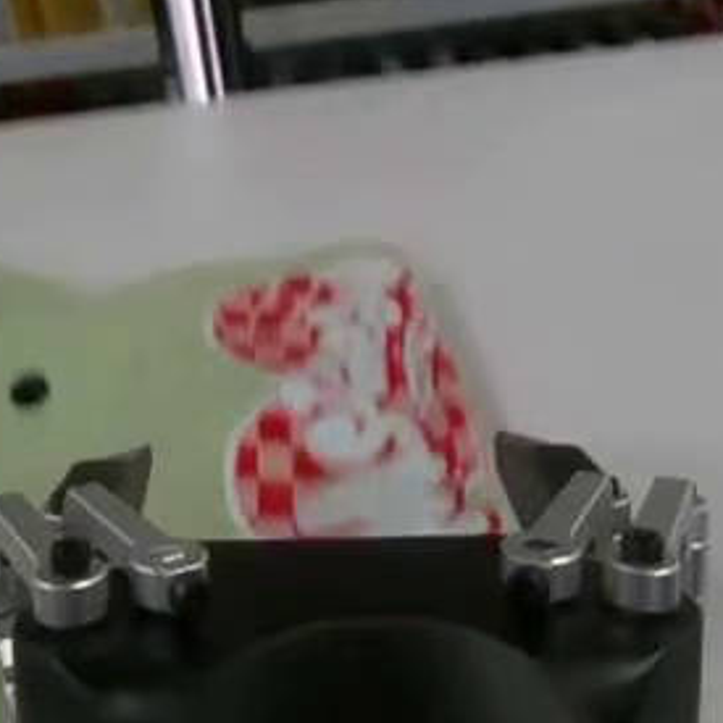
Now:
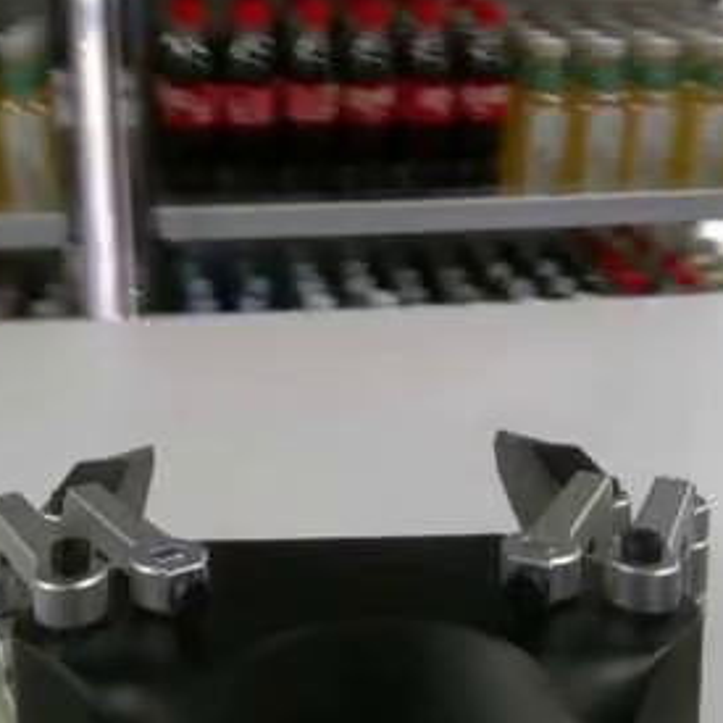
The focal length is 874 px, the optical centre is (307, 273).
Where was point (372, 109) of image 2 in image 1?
out of view
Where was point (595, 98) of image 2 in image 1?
out of view
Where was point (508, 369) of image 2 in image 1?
[590, 111]
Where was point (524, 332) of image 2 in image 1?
[607, 79]
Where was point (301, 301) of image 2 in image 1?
hidden
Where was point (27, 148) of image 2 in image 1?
out of view
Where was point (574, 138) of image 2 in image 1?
out of view
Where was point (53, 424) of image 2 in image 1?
[169, 188]
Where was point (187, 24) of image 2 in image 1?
out of view
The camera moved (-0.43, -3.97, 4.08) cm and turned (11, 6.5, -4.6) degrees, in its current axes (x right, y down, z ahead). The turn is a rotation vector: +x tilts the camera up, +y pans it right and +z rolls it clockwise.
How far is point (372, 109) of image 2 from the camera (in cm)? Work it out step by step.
Match in image 1: out of view, so can't triangulate
Estimated depth: about 103.0 cm
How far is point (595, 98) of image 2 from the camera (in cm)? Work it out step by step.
Match in image 1: out of view, so can't triangulate
Estimated depth: about 106.4 cm
